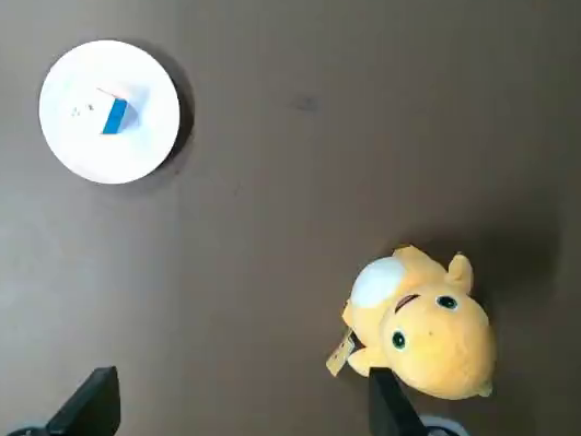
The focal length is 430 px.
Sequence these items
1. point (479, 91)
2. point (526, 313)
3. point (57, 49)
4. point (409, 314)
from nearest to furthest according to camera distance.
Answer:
point (409, 314) < point (57, 49) < point (479, 91) < point (526, 313)

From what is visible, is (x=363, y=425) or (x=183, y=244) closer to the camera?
(x=183, y=244)

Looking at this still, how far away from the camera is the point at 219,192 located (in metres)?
0.590

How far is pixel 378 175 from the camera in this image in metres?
0.602

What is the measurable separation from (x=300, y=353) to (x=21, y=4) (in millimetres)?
614

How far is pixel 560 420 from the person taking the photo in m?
0.672

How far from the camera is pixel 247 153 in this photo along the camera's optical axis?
23.04 inches

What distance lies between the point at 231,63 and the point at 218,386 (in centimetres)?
46.6

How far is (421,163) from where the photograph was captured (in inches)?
23.75

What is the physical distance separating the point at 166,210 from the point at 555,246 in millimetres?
565

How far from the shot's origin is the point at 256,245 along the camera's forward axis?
60.3cm

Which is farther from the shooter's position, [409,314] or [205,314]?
[205,314]

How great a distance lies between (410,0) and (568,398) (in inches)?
25.09

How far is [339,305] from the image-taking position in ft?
2.045

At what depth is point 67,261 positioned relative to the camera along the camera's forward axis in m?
0.588

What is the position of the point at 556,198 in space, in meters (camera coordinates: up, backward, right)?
(0.028, -0.624, 0.382)

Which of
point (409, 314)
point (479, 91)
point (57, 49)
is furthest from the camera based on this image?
point (479, 91)

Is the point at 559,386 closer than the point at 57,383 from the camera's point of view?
No

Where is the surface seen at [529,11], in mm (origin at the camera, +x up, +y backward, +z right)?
(279, -586, 321)

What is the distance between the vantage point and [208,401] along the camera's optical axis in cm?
63.0

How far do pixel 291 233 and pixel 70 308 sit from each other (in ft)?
1.113

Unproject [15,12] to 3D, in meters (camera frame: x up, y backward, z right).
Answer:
(0.271, -0.540, -0.362)

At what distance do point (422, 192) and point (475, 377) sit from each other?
0.914 feet
